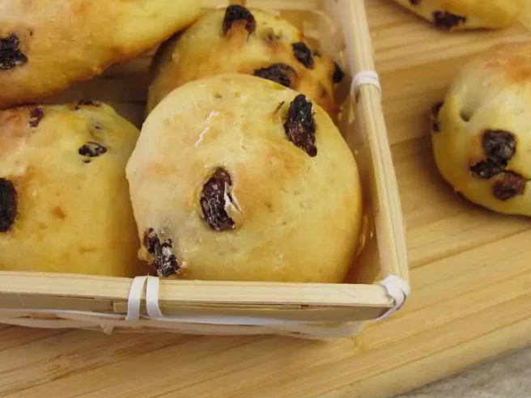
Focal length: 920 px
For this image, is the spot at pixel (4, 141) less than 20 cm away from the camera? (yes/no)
no
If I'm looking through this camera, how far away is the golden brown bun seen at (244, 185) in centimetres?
about 25.3 cm
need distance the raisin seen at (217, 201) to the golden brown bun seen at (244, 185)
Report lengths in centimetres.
about 0.9 cm
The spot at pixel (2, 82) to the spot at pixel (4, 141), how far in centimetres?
about 2.3 cm
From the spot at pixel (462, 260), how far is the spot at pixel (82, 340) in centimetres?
about 13.5 cm
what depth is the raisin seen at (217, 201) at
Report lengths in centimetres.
about 25.2 cm
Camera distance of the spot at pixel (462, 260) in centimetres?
about 32.5 cm
